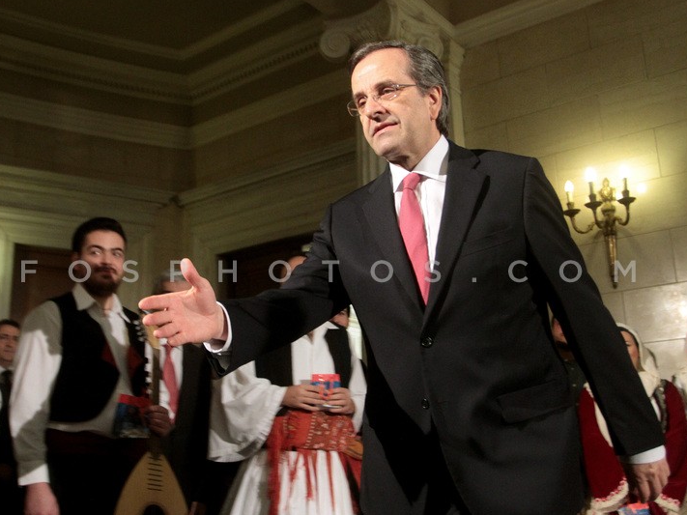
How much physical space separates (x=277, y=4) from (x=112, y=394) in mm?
4580

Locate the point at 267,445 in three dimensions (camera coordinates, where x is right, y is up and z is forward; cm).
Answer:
(-31, -77, 315)

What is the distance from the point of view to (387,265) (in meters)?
1.48

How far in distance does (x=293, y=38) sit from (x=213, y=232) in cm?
198

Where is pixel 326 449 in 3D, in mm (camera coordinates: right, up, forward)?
(-71, -782, 3123)

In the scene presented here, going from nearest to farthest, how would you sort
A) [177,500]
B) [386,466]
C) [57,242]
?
[386,466]
[177,500]
[57,242]

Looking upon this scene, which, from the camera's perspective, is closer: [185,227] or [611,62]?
[611,62]

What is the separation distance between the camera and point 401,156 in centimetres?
161

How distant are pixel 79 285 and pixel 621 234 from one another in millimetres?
3422

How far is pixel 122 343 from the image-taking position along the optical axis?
3.12 m

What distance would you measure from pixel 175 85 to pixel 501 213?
22.4 ft

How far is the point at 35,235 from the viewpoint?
6.78 metres

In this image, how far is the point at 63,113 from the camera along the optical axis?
23.7 ft

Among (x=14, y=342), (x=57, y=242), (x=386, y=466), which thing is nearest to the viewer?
(x=386, y=466)

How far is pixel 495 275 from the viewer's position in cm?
141

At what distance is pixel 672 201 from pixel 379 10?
7.44 feet

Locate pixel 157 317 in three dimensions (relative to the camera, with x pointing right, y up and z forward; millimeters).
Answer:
(-300, -96, 1235)

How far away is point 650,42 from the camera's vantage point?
16.9ft

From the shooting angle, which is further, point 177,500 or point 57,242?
point 57,242

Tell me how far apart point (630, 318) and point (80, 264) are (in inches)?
133

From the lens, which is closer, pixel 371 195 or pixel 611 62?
pixel 371 195

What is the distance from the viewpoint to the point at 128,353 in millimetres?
3123

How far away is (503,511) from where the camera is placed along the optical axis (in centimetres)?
128
